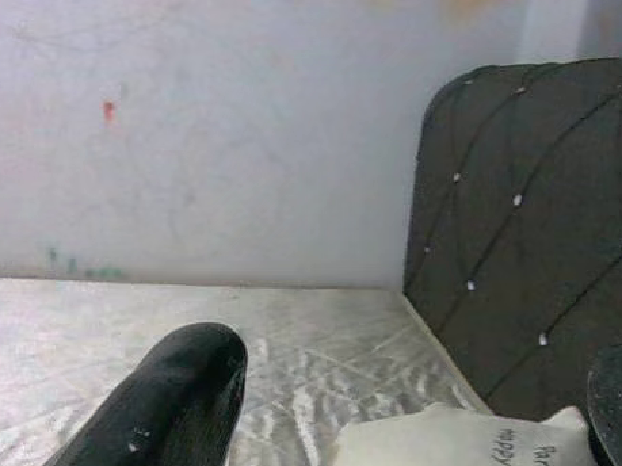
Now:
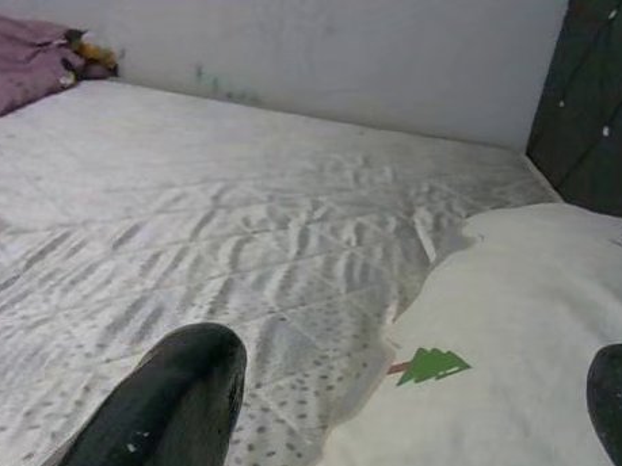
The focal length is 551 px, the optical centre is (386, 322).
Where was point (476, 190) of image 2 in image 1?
[357, 352]
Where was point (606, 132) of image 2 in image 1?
[471, 286]
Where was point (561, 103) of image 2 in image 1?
[427, 249]
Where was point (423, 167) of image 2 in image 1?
[300, 332]
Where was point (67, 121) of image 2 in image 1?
out of view
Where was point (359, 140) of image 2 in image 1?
[232, 307]
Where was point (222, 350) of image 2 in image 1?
on the gripper
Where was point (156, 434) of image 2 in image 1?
on the gripper
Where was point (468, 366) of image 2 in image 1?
out of view
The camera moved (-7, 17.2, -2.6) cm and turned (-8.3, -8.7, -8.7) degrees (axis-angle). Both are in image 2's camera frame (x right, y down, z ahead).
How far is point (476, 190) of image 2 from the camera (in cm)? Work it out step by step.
In image 1: (357, 352)
Lens distortion: small
With the camera's turn undone = (357, 352) rotated by (8.3, 8.7, 8.7) degrees = (443, 274)
Parallax in y = 274 − 190 = 84 px
Pixels from centre = 274 − 322 = -48 px
Depth = (focal length × move down − pixels from centre × move ahead) ÷ parallax = (551 × 17.2 − (-48) × (-2.6)) ÷ 84 = (9477.2 − 124.8) ÷ 84 = 9352.4 ÷ 84 = 111.3 cm
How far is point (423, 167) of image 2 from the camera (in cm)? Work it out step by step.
In image 1: (300, 332)
Lens distortion: small
With the camera's turn undone = (300, 332) rotated by (8.3, 8.7, 8.7) degrees = (389, 246)
Parallax in y = 246 − 167 = 79 px
Pixels from centre = 246 − 322 = -76 px
Depth = (focal length × move down − pixels from centre × move ahead) ÷ parallax = (551 × 17.2 − (-76) × (-2.6)) ÷ 79 = (9477.2 − 197.6) ÷ 79 = 9279.6 ÷ 79 = 117.5 cm
